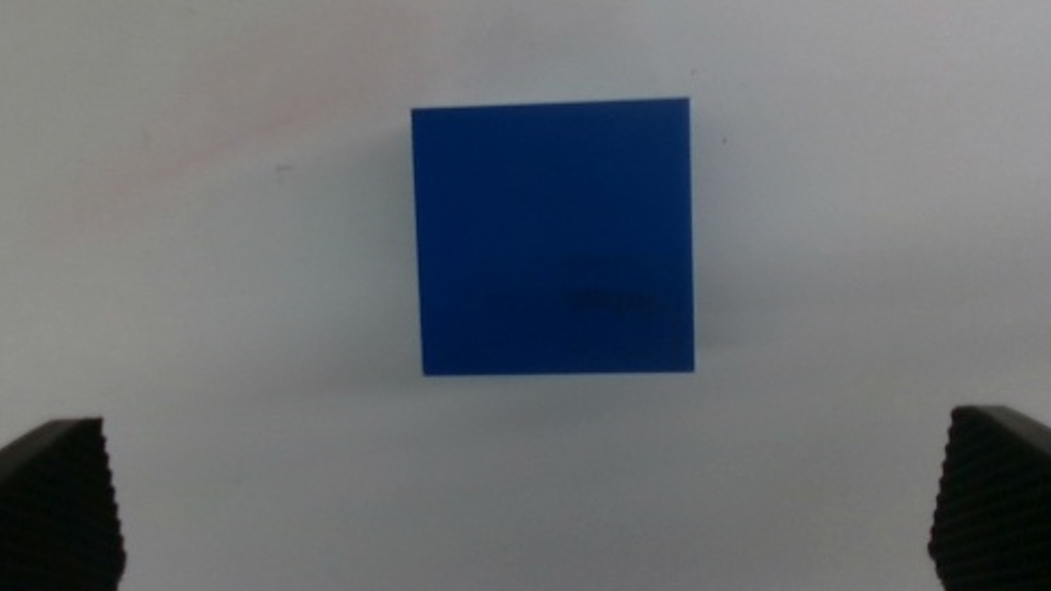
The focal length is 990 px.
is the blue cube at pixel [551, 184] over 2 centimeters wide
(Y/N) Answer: Y
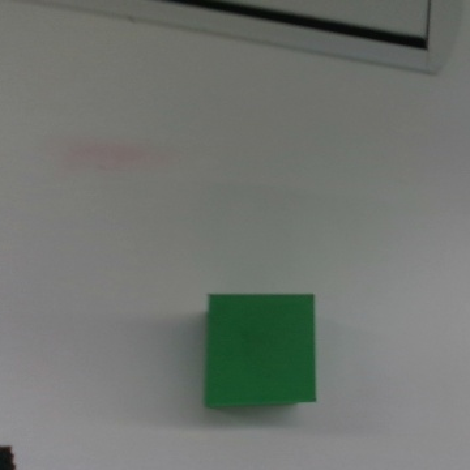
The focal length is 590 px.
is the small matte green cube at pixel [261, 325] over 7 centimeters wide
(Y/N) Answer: N
